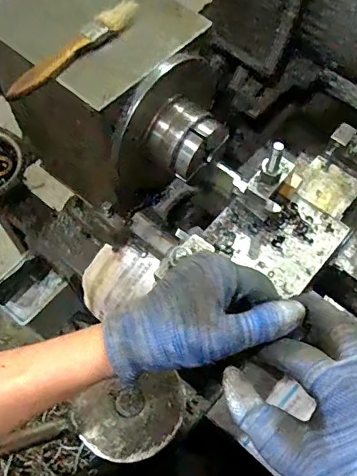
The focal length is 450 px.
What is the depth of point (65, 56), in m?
0.390
